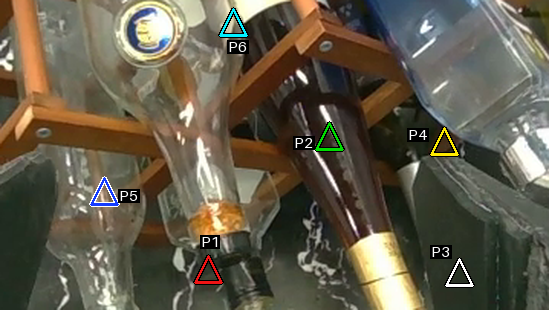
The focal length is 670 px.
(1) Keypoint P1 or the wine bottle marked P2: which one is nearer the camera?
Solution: wine bottle marked P2
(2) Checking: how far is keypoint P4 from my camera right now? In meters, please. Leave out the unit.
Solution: 0.527
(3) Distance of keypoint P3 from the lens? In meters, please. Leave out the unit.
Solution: 0.122
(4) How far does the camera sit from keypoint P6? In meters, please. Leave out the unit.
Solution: 0.363
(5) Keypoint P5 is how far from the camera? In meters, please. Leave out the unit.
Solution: 0.395
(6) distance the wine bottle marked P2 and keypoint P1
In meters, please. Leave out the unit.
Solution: 0.182
